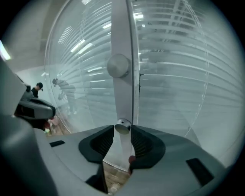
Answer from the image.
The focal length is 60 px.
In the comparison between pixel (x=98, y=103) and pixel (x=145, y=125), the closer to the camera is pixel (x=145, y=125).
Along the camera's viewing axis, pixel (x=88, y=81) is 173 mm out.
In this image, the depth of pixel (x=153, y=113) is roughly 115 mm.
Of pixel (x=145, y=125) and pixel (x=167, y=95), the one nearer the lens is pixel (x=167, y=95).
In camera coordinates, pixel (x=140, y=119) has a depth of 135 mm.
